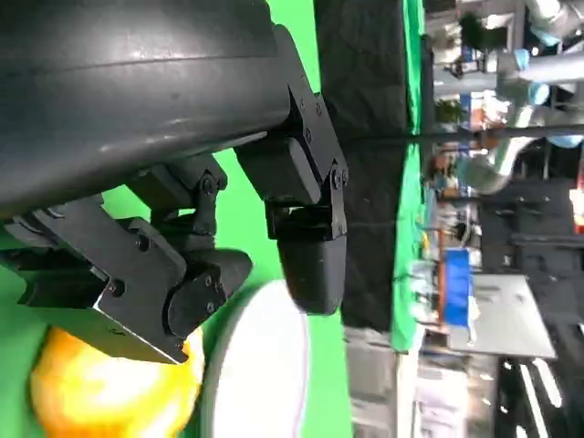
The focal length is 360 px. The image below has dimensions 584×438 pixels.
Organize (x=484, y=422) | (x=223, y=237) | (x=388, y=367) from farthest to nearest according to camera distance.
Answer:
(x=484, y=422)
(x=388, y=367)
(x=223, y=237)

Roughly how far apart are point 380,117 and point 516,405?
6080 mm

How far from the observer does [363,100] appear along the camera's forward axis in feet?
3.004

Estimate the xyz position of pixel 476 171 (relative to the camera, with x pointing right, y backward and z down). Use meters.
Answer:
(0.779, -1.549, -0.215)

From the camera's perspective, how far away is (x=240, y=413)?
1.051ft

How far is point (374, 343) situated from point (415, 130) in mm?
678

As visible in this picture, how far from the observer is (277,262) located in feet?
1.322

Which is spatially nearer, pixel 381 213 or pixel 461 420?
pixel 381 213

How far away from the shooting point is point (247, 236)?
0.342 m

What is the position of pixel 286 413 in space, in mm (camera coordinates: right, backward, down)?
(-11, -390, 212)

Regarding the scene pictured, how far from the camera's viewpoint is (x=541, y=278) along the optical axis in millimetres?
2099

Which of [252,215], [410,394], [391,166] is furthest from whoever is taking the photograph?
[410,394]

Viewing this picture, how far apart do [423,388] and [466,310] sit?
5752mm

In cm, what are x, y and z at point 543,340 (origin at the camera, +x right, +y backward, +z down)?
(90.2, -130.0, 44.2)

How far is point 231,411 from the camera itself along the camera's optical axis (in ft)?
1.003

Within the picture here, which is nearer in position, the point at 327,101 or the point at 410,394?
the point at 327,101

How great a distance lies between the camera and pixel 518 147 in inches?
56.07

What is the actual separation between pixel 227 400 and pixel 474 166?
1561mm

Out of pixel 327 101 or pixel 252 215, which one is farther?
pixel 327 101

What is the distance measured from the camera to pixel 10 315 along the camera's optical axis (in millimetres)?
151

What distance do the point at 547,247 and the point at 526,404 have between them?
439.4 centimetres

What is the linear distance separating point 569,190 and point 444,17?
14.591 ft

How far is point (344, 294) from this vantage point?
1.139 m
